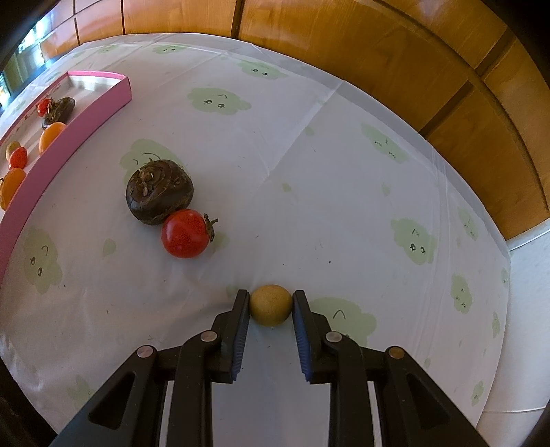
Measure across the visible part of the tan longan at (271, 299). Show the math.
Physical size ≈ 2.4 cm
Endpoints: (271, 284), (271, 327)
Size in pixels = 327 − 284 = 43 px
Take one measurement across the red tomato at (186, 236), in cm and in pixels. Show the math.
Physical size ≈ 2.8 cm
Endpoints: (182, 258), (193, 209)
Size in pixels = √((193 − 182)² + (258 − 209)²) = 50 px
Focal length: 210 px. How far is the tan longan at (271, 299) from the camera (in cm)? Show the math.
Depth = focal length × physical size / size in pixels = 210 × 2.4 / 43 = 11.7 cm
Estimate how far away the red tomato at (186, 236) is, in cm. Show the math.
Depth = focal length × physical size / size in pixels = 210 × 2.8 / 50 = 11.8 cm
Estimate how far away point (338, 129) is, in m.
0.19
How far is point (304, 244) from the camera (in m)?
0.14
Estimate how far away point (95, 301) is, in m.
0.10
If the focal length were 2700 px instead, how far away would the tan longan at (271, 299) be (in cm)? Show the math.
Depth = focal length × physical size / size in pixels = 2700 × 2.4 / 43 = 150.7 cm
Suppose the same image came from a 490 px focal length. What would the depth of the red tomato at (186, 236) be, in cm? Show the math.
Depth = focal length × physical size / size in pixels = 490 × 2.8 / 50 = 27.4 cm
